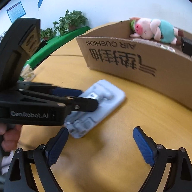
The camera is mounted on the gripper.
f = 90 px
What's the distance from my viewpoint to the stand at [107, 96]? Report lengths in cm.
approximately 13.1 cm
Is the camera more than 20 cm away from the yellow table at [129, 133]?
nope
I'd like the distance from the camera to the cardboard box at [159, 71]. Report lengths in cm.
approximately 9.8 cm
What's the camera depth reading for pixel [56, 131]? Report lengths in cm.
approximately 14.9 cm
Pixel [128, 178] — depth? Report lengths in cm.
approximately 7.4 cm
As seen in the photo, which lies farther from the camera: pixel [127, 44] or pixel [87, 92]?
pixel [87, 92]
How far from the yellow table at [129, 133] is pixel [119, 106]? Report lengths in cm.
approximately 4.7 cm
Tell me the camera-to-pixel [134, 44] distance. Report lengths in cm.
approximately 9.6 cm
